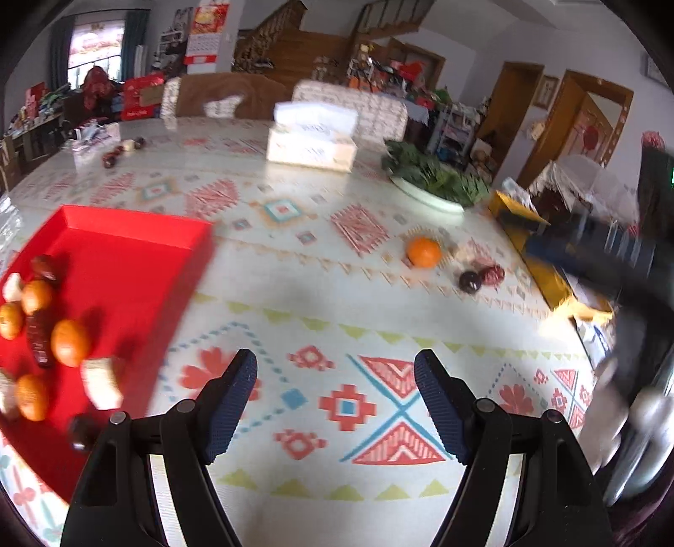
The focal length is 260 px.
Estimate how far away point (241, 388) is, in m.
0.09
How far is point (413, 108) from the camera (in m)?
2.24
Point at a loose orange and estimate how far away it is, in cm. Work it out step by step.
Location: (423, 251)
Endpoints: (422, 267), (425, 237)
Size in the image = √((425 − 422)² + (267 − 237)²) = 30 px
True size ≈ 3.2 cm
Distance from the camera = focal length × true size ÷ size in the image = 260 × 3.2 ÷ 30 = 27.7 cm
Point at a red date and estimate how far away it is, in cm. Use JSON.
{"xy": [493, 273], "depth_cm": 26.9}
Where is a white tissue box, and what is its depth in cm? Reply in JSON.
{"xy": [312, 143], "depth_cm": 35.8}
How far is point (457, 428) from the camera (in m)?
0.06
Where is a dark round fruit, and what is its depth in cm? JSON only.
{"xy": [469, 280], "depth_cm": 25.2}
